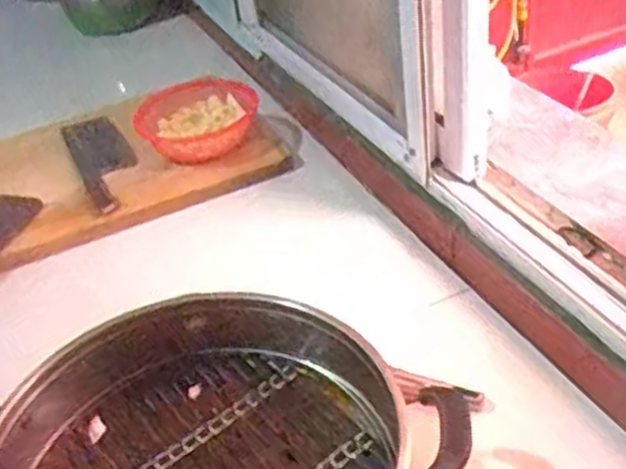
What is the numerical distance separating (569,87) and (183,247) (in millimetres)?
1555

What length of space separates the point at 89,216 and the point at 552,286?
23.79 inches

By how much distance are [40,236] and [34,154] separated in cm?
27.0

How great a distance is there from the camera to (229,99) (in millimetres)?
1172

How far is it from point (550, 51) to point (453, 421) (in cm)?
242.0

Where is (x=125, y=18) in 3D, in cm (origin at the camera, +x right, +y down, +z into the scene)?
(-39.4, -45.4, 164.5)

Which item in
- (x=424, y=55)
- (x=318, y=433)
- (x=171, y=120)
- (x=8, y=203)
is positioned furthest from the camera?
(x=171, y=120)

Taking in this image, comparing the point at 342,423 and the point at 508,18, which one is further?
the point at 508,18

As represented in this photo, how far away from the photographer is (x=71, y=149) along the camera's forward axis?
1.268 meters

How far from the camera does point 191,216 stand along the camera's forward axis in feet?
3.586

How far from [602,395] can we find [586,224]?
224 millimetres

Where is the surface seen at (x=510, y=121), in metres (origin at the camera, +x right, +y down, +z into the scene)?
(0.260, -0.149, 1.041)

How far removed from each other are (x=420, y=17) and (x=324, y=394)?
42.3 centimetres

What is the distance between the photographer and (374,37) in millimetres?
991

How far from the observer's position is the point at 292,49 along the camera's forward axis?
1.296 metres

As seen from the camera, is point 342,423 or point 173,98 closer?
point 342,423

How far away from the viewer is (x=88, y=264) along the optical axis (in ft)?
3.529

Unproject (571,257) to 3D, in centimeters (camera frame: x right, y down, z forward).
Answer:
(27.0, 2.5, 82.6)

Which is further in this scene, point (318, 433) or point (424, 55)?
point (424, 55)

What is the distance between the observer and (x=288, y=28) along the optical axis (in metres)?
1.260

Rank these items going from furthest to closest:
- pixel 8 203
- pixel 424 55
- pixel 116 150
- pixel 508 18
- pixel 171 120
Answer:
pixel 508 18
pixel 116 150
pixel 171 120
pixel 8 203
pixel 424 55

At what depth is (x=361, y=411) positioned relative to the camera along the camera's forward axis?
0.764 meters

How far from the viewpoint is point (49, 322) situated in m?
1.107
